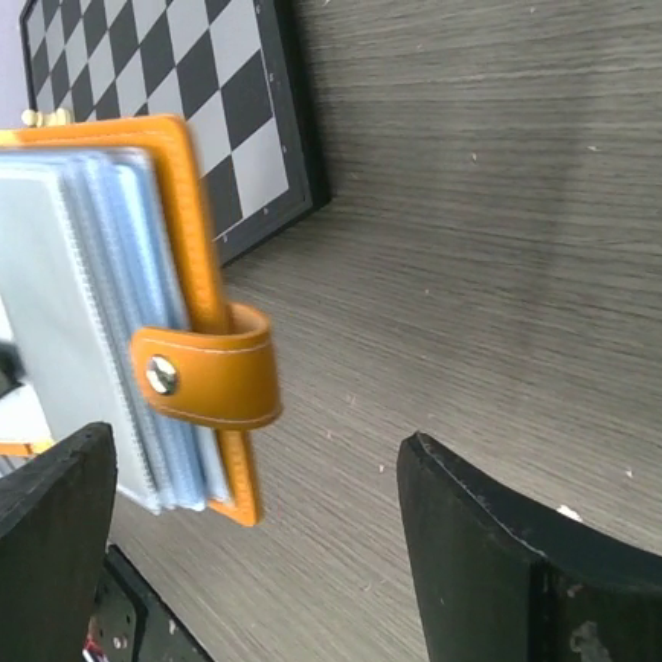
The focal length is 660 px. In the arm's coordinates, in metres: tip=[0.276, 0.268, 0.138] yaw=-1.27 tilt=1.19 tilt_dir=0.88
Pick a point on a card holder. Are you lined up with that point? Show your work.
Card holder: at (205, 377)
Where the gripper would land if lowered vertically: (552, 420)
Error right in the image ≈ -0.004 m
Error up in the image ≈ 0.015 m
Image right, in the arm's axes = (cos(yaw), sin(yaw)) = (cos(-1.27), sin(-1.27)) = (0.296, -0.955)
Image up, in the arm's axes = (-sin(yaw), cos(yaw)) = (0.955, 0.296)
Move = error right × image right + error up × image up = -0.004 × (0.296, -0.955) + 0.015 × (0.955, 0.296) = (0.013, 0.008) m
Goal = tip + move = (0.276, 0.268) + (0.013, 0.008) = (0.289, 0.276) m
Distance to move = √(0.013² + 0.008²) = 0.015 m
Lined up (within 0.02 m)? 0.015 < 0.02, so yes
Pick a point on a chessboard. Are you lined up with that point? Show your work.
Chessboard: at (196, 60)
Where the gripper would land if lowered vertically: (552, 420)
Error right in the image ≈ -0.183 m
Error up in the image ≈ 0.181 m
Image right, in the arm's axes = (cos(yaw), sin(yaw)) = (cos(-1.27), sin(-1.27)) = (0.296, -0.955)
Image up, in the arm's axes = (-sin(yaw), cos(yaw)) = (0.955, 0.296)
Move = error right × image right + error up × image up = -0.183 × (0.296, -0.955) + 0.181 × (0.955, 0.296) = (0.119, 0.228) m
Goal = tip + move = (0.276, 0.268) + (0.119, 0.228) = (0.395, 0.496) m
Distance to move = √(0.119² + 0.228²) = 0.257 m
Lined up (within 0.02 m)? 0.257 ≥ 0.02, so no
